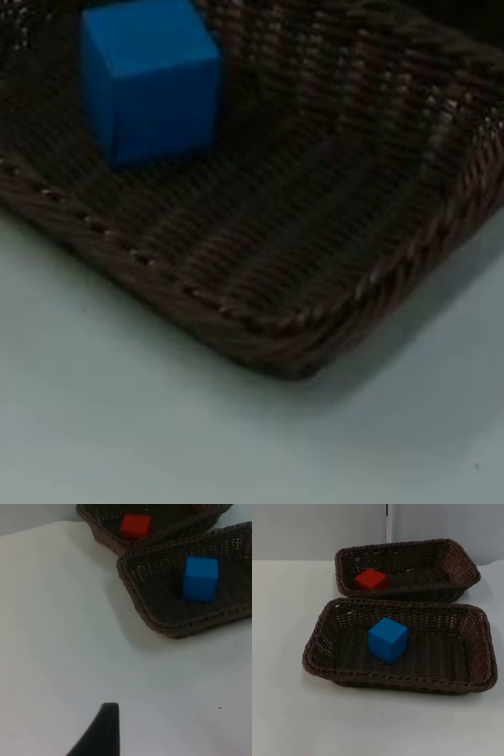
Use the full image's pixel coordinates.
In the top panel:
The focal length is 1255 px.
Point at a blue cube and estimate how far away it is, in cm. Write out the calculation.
Position in the image: (149, 75)
Edge pixels: (136, 0), (167, 159)
Size in pixels = √((167 - 136)² + (159 - 0)²) = 162 px
Physical size ≈ 7.0 cm
Distance = focal length · physical size / size in pixels = 1255 · 7.0 / 162 = 54.2 cm
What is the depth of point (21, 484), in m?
0.475
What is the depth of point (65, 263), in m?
0.551
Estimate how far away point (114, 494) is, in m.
0.469
